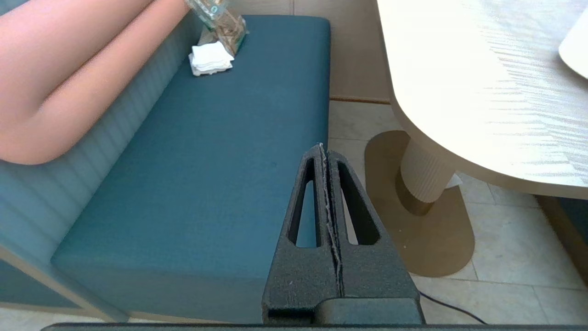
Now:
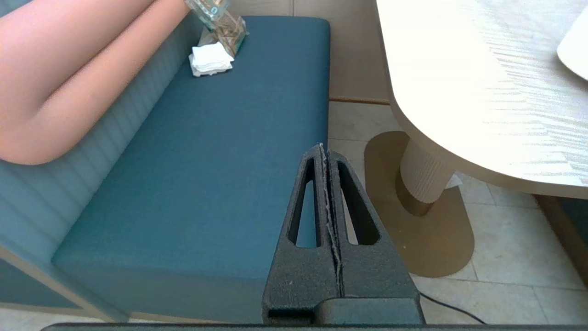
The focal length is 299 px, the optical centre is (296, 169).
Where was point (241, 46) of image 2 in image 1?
[241, 45]
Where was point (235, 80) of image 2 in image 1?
[235, 79]
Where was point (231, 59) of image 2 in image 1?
[231, 58]
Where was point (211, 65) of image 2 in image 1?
[211, 64]
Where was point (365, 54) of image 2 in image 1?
[366, 53]
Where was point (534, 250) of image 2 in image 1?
[535, 250]
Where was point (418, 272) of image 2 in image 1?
[418, 272]
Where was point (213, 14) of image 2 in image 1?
[213, 13]
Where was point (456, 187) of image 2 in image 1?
[457, 187]
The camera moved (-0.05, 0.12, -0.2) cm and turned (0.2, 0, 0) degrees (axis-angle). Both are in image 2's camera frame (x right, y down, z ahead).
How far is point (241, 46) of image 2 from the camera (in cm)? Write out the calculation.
Same point in image 1: (241, 45)
Lens distortion: small
With the camera's turn undone = (241, 45) rotated by (-0.2, 0, 0) degrees = (241, 46)
Parallax in x = 241 − 241 = 0 px, too small to triangulate
Depth by eye ≈ 117.2 cm
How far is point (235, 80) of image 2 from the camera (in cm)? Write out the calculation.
Same point in image 1: (235, 79)
Lens distortion: small
With the camera's turn undone = (235, 79) rotated by (-0.2, 0, 0) degrees = (235, 80)
Parallax in x = 235 − 235 = 0 px, too small to triangulate
Depth by eye ≈ 100.0 cm
